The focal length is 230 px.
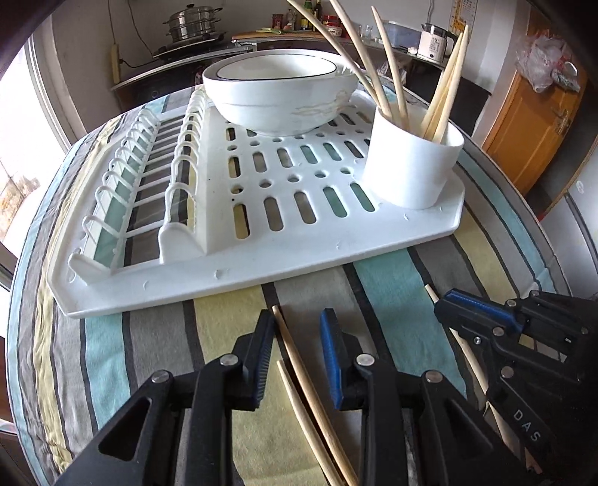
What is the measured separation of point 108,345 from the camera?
4.33 inches

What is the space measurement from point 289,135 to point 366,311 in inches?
7.03

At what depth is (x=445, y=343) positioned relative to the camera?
118 mm

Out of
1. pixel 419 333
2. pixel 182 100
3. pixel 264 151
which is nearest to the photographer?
pixel 419 333

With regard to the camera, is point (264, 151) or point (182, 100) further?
point (182, 100)

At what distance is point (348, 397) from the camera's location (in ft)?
0.213

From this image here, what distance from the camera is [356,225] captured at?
0.483 ft

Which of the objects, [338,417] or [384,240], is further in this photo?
[384,240]

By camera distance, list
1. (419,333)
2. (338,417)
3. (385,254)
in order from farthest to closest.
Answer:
(385,254) → (419,333) → (338,417)

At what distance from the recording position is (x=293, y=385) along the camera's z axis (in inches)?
4.28

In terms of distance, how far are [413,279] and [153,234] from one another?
18.9 cm

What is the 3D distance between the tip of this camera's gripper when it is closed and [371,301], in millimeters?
47

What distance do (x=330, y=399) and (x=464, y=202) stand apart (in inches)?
8.59

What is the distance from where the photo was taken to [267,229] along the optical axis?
14.9 cm

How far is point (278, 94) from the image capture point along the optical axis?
0.456 ft

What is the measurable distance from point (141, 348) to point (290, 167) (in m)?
0.176

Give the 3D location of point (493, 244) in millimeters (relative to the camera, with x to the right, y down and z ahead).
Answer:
(189, -12, 159)

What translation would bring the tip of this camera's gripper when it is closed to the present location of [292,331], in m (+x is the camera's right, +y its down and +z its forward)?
(-0.002, 0.006, -0.007)

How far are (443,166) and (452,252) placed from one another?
0.230 ft

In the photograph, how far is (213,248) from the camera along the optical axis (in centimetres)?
14.0

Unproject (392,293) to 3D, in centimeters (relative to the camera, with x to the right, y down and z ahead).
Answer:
(6.1, 2.3, 13.5)

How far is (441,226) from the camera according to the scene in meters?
0.141

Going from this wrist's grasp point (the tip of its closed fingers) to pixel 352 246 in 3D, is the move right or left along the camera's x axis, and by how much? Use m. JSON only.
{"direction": "right", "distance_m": 0.034}

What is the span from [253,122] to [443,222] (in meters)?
0.173

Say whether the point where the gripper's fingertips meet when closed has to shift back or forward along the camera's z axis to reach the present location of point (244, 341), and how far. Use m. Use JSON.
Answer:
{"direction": "back", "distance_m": 0.036}

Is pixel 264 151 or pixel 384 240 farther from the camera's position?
pixel 264 151

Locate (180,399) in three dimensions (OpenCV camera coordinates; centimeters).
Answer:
(-4.1, 5.1, 6.3)
